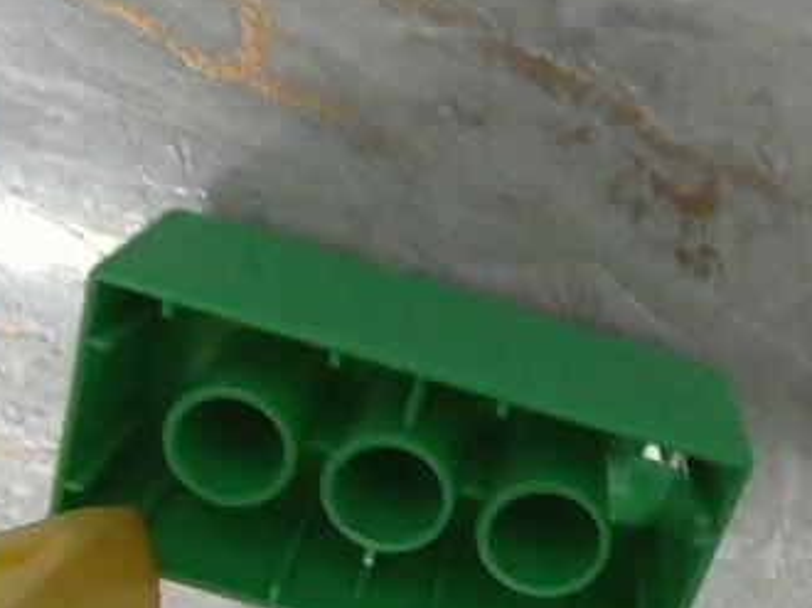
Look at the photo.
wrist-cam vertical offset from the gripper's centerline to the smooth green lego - Up by 0.5 inches.
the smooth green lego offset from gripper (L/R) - Left by 0.6 inches.
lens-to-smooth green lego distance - 3.5 inches.
